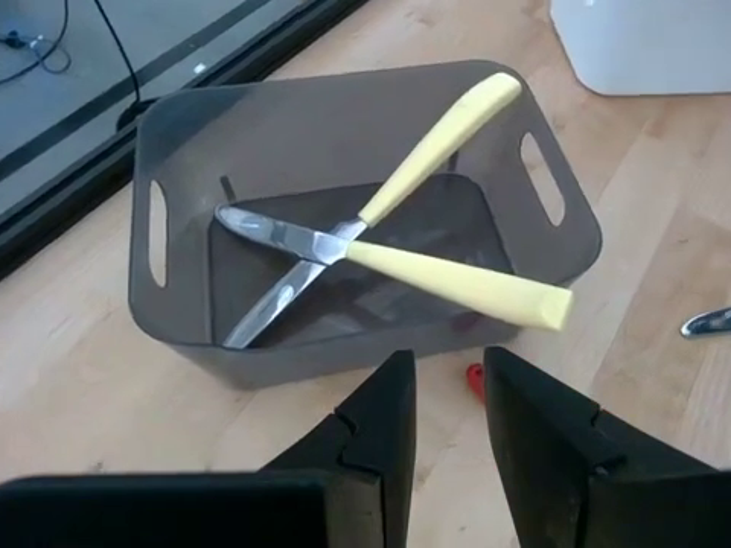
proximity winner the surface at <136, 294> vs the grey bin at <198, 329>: surface at <136, 294>
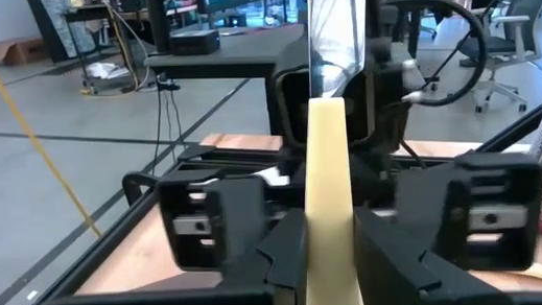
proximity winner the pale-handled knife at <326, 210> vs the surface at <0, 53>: pale-handled knife at <326, 210>
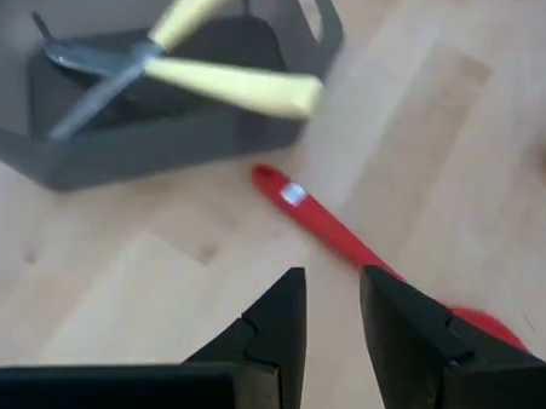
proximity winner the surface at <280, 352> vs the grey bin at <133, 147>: surface at <280, 352>
